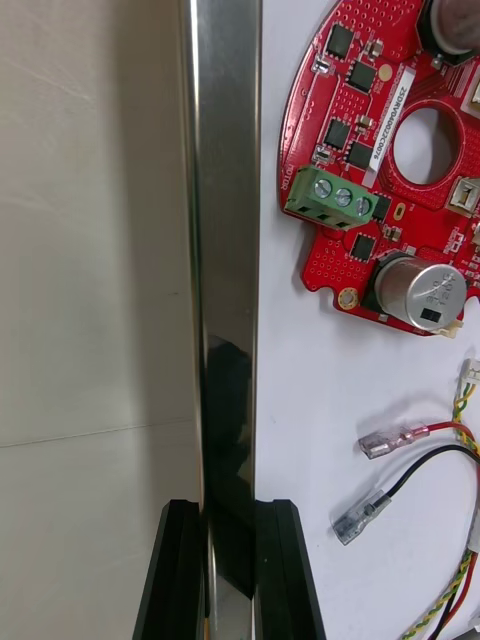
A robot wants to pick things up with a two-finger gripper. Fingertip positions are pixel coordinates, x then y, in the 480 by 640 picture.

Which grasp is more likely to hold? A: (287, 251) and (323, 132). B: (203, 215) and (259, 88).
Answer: A

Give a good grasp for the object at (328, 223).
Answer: [[299, 259], [352, 148]]

